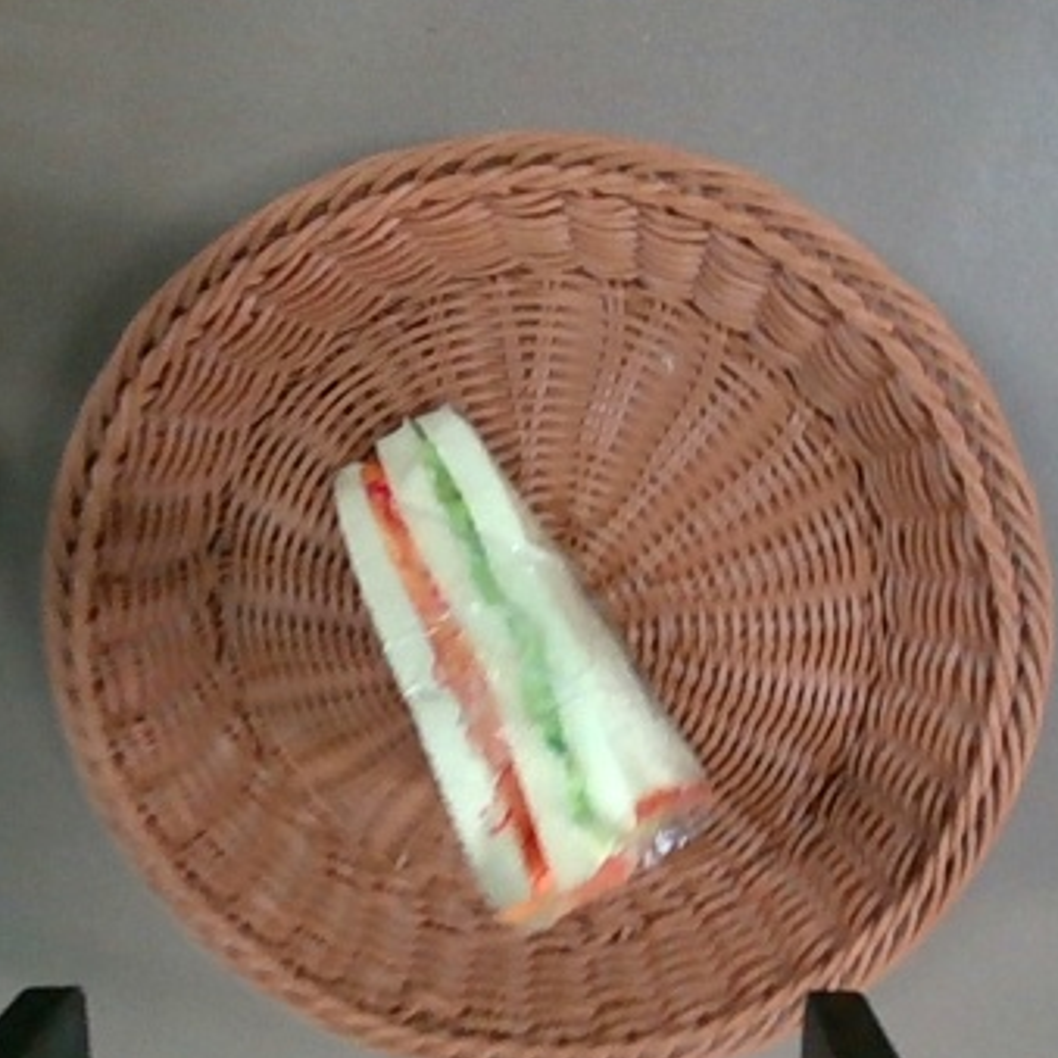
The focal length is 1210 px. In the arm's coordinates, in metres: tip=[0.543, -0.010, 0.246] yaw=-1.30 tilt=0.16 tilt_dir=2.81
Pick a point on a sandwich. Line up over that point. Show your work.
Sandwich: at (507, 666)
Spot straight below the gripper: (549, 641)
Offset right in the picture ≈ -0.011 m
Offset up in the picture ≈ -0.005 m
Picture right, in the arm's axes = (cos(yaw), sin(yaw)) = (cos(-1.30), sin(-1.30)) = (0.267, -0.964)
Picture up, in the arm's axes = (-sin(yaw), cos(yaw)) = (0.964, 0.267)
Move = offset right × picture right + offset up × picture up = -0.011 × (0.267, -0.964) + (-0.005) × (0.964, 0.267) = (-0.008, 0.009) m
Target = tip + move = (0.543, -0.010) + (-0.008, 0.009) = (0.535, -0.001) m
Length of the move = √((-0.008)² + 0.009²) = 0.012 m
Already lined up (within 0.02 m)? 0.012 < 0.02, so yes
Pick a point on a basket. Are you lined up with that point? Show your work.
Basket: at (850, 413)
Spot straight below the gripper: (549, 641)
Offset right in the picture ≈ 0.084 m
Offset up in the picture ≈ 0.051 m
Picture right, in the arm's axes = (cos(yaw), sin(yaw)) = (cos(-1.30), sin(-1.30)) = (0.267, -0.964)
Picture up, in the arm's axes = (-sin(yaw), cos(yaw)) = (0.964, 0.267)
Move = offset right × picture right + offset up × picture up = 0.084 × (0.267, -0.964) + 0.051 × (0.964, 0.267) = (0.072, -0.067) m
Target = tip + move = (0.543, -0.010) + (0.072, -0.067) = (0.615, -0.077) m
Length of the move = √(0.072² + (-0.067)²) = 0.098 m
Lined up (within 0.02 m)? 0.098 ≥ 0.02, so no
